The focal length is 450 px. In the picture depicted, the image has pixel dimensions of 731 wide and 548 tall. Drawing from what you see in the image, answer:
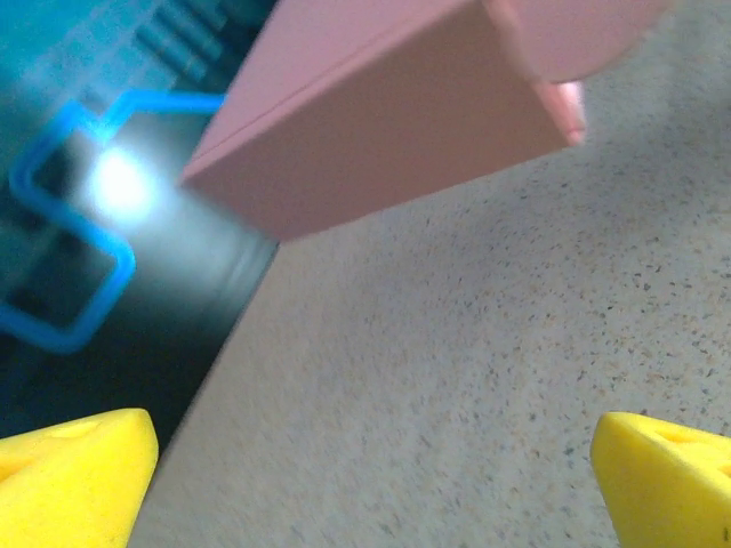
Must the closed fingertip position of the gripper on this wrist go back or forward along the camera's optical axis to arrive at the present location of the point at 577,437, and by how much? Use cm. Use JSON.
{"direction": "forward", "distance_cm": 12.6}

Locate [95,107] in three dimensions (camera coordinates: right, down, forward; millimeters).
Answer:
(-309, -189, 503)

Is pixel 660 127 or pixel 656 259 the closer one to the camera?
pixel 656 259

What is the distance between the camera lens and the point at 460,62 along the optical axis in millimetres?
81

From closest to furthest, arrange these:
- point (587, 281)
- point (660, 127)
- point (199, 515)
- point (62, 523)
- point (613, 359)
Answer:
point (62, 523) < point (613, 359) < point (587, 281) < point (660, 127) < point (199, 515)

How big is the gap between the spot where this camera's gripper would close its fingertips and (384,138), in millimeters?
66

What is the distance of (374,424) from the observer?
1.040ft

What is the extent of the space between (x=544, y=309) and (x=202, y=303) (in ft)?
1.399

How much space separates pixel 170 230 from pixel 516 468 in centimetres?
47.3

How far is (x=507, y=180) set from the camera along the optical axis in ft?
1.216

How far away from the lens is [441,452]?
0.267 m

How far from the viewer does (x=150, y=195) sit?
532 millimetres

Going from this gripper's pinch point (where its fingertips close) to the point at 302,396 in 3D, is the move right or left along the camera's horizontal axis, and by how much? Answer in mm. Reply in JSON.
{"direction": "left", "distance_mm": 58}

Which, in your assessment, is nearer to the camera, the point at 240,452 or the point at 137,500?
the point at 137,500

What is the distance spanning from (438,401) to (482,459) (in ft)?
0.168

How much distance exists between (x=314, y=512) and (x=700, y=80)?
0.392 metres

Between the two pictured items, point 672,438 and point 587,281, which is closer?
point 672,438

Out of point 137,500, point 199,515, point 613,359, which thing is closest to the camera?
point 137,500

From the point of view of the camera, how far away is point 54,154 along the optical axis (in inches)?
18.60

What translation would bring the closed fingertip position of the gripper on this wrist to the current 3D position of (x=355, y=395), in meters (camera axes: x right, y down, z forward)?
(-0.009, 0.061, 0.255)

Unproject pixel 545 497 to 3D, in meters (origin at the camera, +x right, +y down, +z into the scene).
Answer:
(0.087, 0.108, 0.213)

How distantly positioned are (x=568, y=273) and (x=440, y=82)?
225 mm

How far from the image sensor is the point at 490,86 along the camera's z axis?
3.34 inches

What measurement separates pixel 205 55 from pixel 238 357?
0.406 meters

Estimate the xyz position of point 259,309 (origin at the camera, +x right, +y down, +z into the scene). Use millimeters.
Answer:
(-132, 46, 558)

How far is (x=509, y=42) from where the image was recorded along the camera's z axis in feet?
0.246

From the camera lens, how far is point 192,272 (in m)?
0.556
